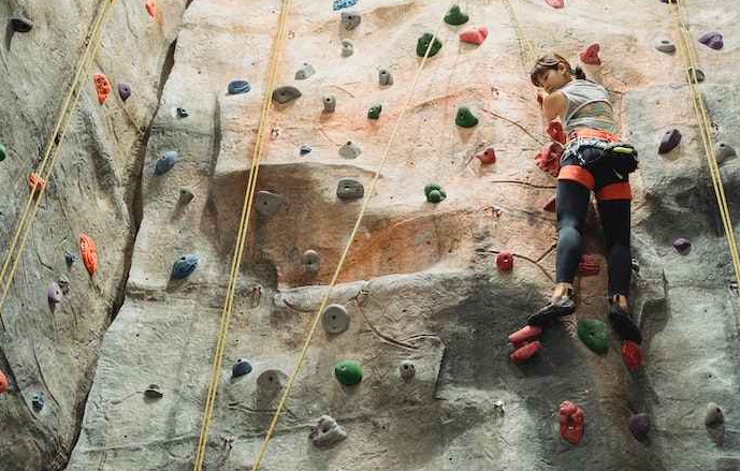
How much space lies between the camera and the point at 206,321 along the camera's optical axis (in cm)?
457

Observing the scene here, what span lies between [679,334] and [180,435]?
181 cm

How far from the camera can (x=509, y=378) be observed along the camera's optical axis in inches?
157

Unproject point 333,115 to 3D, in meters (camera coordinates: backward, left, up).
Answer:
(-5.24, 0.16, 0.52)

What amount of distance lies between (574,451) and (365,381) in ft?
2.51

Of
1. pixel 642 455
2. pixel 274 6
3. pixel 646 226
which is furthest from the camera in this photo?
pixel 274 6

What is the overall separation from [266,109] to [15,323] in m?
1.62

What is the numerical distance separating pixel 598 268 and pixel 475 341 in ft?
1.80

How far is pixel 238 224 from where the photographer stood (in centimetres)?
488

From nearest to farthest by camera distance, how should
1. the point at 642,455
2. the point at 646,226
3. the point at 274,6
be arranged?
1. the point at 642,455
2. the point at 646,226
3. the point at 274,6

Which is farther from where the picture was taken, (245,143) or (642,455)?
(245,143)

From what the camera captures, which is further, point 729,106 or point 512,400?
point 729,106

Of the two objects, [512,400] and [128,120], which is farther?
[128,120]

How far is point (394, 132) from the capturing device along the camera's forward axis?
4.95m

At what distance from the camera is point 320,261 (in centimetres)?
469

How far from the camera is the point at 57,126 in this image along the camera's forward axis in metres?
4.58

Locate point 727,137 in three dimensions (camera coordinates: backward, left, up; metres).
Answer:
(-4.92, -1.46, 0.40)

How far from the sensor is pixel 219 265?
188 inches

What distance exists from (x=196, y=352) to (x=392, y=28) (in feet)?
6.56

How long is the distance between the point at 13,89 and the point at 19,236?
0.54 meters

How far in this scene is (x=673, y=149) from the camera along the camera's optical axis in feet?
16.1

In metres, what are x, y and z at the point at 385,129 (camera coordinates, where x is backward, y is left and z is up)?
(-5.09, -0.06, 0.45)

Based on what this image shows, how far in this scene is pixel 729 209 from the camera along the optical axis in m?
4.70
